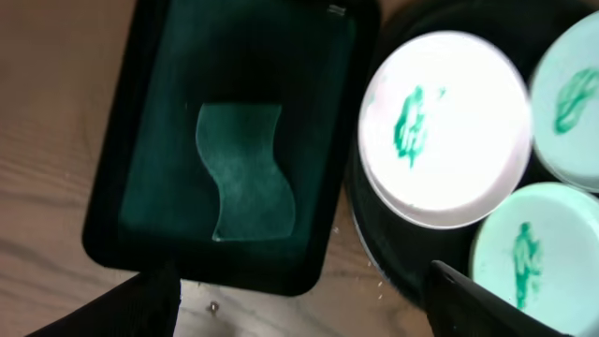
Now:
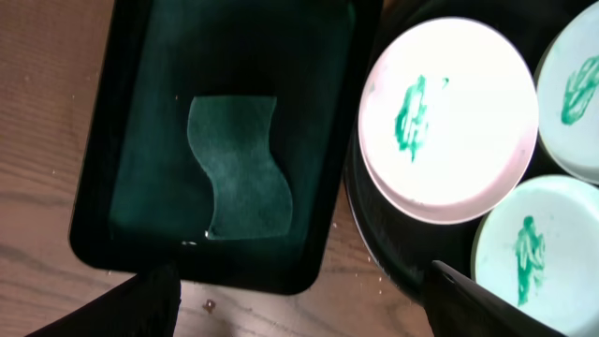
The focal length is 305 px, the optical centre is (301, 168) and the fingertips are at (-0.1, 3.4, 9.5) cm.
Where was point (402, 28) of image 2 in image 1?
[401, 41]
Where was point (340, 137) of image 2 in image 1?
[341, 144]
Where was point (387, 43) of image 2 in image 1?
[385, 56]
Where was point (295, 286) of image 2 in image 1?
[296, 288]
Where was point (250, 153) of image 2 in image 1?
[255, 158]
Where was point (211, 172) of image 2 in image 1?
[218, 176]
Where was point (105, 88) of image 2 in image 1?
[120, 96]
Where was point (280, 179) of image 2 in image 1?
[283, 183]
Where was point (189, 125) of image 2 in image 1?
[197, 132]
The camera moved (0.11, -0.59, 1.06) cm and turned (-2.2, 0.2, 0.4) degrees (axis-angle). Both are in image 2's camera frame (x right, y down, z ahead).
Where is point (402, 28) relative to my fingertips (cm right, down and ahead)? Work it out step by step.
In image 1: (401, 41)
Lens distortion: small
Corrected for the turn = (401, 41) rotated by (2.2, -0.2, -0.4) degrees = (401, 26)
Shift in y = 26 - 28 = -2 px, too small to triangulate
Depth ≈ 27.6 cm
Right of the camera ≈ 9.3 cm
Down from the camera ≈ -12.8 cm
From the fingertips = (right, down, depth) - fingertips = (9.3, -12.8, 27.6) - (-0.1, 3.4, 9.5) = (9.4, -16.2, 18.1) cm
Between the fingers? no
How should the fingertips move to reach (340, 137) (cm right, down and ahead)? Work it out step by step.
In image 1: (341, 144)
Lens distortion: small
Corrected for the turn = (341, 144) rotated by (2.2, -0.2, -0.4) degrees = (340, 132)
Shift in y = 132 - 137 = -5 px, too small to triangulate
Depth ≈ 26.7 cm
Right of the camera = (x - centre x) * depth / focal length = (340 - 301) * 26.7 / 305 = 3.4 cm
Down from the camera = (y - centre y) * depth / focal length = (137 - 168) * 26.7 / 305 = -2.7 cm
From the fingertips = (right, down, depth) - fingertips = (3.4, -2.7, 26.7) - (-0.1, 3.4, 9.5) = (3.5, -6.1, 17.2) cm
Between the fingers? no
